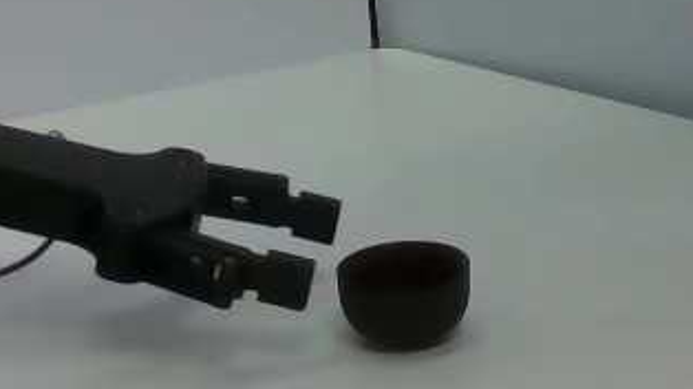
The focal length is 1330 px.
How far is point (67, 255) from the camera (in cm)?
63.0
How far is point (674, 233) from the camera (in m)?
0.60
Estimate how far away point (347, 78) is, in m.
0.96
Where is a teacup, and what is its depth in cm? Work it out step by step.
Pixel: (409, 292)
Edge pixels: (340, 297), (468, 297)
Size in the image = 468 − 340 = 128 px
Physical size ≈ 4.8 cm
Depth = focal length × physical size / size in the image = 1330 × 4.8 / 128 = 49.9 cm
